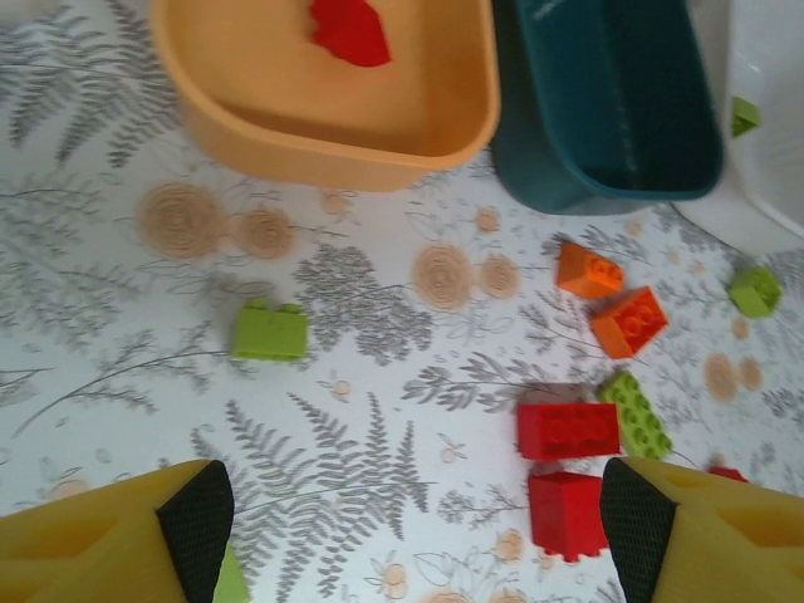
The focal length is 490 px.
What is the separation between the fingertips and the green lego located at x=755, y=289?
1: 42 cm
2: 21 cm
3: 82 cm
1
Is the orange lego located at x=587, y=275 beyond where the jaws end up after a 40 cm advance along their pointing direction?
1: Yes
2: No
2
How far is the orange lego located at x=587, y=275 laterally from where the fingertips are?
1: right by 11 cm
2: left by 11 cm
1
